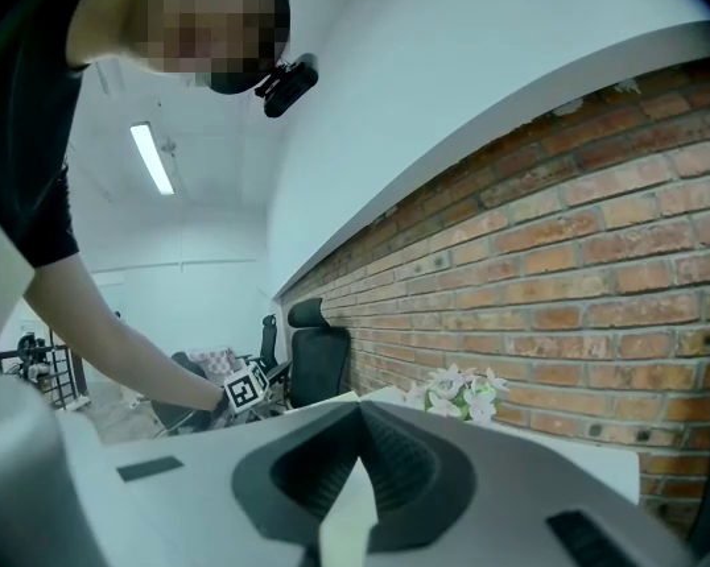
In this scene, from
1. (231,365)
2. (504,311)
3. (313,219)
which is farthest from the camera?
(231,365)

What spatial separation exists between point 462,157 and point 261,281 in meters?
3.407

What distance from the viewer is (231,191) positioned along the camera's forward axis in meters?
2.891

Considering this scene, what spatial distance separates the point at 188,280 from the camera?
2.720m

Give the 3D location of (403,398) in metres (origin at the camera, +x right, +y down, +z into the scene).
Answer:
(0.117, 0.278, 0.425)

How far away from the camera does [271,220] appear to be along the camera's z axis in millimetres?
2845

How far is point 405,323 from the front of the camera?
2.260 feet

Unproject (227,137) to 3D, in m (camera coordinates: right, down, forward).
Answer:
(-1.501, -1.774, 1.868)

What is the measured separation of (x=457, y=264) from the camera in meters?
0.509

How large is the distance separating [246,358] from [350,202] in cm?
272.8

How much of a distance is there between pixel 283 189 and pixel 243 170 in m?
1.137

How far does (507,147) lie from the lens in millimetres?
355

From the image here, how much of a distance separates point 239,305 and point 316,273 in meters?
2.225

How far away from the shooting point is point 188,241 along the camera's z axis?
9.223ft

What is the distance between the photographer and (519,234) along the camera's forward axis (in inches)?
14.29

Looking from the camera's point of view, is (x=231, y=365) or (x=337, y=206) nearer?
(x=337, y=206)

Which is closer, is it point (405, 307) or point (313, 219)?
point (405, 307)

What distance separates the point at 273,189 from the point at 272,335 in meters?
2.046

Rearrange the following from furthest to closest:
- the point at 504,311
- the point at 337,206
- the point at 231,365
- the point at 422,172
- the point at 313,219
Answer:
the point at 231,365
the point at 313,219
the point at 337,206
the point at 422,172
the point at 504,311

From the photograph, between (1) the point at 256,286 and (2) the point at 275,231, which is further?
(1) the point at 256,286

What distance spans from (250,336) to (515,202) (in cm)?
350.9

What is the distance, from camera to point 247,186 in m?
2.827

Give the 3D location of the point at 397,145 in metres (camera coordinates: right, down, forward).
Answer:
(0.117, -0.383, 0.490)
